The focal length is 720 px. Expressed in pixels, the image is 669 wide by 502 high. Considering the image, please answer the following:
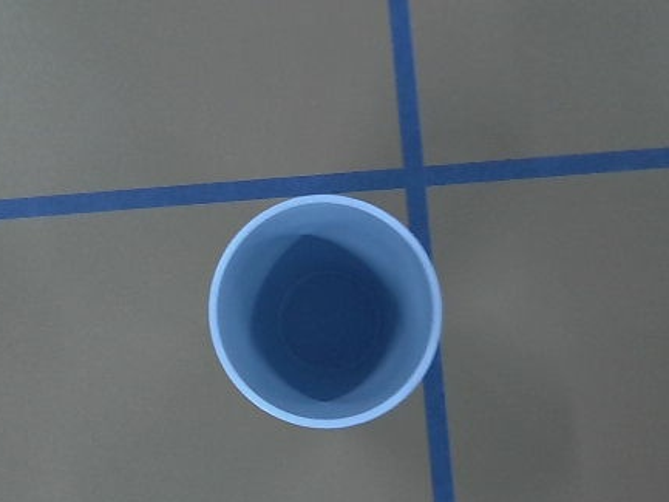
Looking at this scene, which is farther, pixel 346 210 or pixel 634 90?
pixel 634 90

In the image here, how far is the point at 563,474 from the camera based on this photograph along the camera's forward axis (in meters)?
0.339

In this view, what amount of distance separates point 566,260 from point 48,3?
11.30 inches

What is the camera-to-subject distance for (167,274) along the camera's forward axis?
0.352m

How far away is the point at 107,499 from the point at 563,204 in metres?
0.264

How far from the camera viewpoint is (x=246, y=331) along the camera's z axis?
283 millimetres

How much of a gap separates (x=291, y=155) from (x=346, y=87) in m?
0.044

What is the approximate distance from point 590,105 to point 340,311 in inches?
6.27

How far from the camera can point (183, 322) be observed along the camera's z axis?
0.349m

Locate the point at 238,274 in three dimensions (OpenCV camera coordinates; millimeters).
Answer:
(-35, 9, 265)

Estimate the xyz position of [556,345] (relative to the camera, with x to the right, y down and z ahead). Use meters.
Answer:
(0.108, 0.046, 0.347)

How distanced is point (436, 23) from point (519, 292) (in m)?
0.139

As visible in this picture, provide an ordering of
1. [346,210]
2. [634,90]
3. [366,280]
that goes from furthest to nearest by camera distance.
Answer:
[634,90] → [366,280] → [346,210]

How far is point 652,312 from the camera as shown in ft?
1.143

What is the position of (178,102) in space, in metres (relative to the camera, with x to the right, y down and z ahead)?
(-0.077, -0.073, 0.362)

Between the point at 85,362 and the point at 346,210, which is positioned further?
the point at 85,362

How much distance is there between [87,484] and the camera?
0.340 metres

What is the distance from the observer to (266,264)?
0.293m

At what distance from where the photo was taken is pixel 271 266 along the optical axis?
0.991 feet

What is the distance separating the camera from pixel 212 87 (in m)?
0.363

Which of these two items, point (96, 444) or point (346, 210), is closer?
point (346, 210)

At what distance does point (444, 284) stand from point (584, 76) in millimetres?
124

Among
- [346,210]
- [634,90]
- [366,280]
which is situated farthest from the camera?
[634,90]
